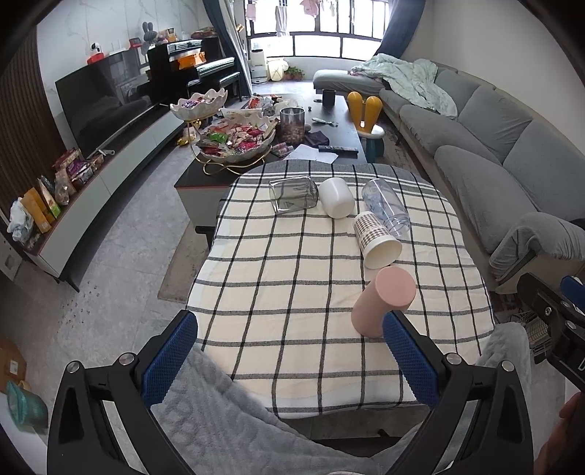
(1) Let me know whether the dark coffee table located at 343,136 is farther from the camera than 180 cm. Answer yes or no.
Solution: No.
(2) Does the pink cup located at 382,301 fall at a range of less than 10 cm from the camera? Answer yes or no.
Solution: No.
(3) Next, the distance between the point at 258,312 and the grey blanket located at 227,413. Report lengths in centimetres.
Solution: 16.8
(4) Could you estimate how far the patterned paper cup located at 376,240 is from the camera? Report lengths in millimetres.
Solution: 350
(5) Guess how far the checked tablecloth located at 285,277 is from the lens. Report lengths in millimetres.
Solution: 387
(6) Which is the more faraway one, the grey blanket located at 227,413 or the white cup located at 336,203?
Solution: white cup
